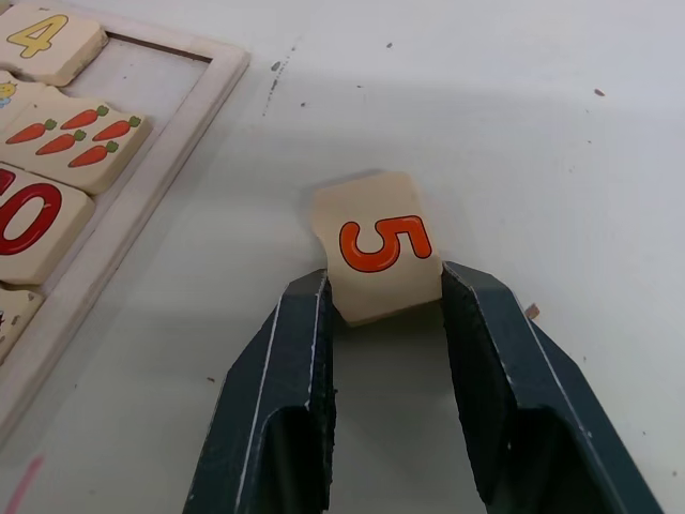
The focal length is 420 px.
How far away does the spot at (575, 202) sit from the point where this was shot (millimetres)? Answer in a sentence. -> The range from the camera to the spot at (575, 202) is 112 mm.
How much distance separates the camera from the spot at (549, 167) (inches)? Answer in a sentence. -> Looking through the camera, the spot at (549, 167) is about 5 in away.
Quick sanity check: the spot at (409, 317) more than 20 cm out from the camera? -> nope
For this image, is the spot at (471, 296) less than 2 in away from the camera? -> nope
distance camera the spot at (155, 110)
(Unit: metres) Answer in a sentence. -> The spot at (155, 110) appears at a camera distance of 0.12 m.
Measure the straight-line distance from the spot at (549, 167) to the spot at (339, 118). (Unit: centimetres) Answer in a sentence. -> The straight-line distance between the spot at (549, 167) and the spot at (339, 118) is 6 cm.
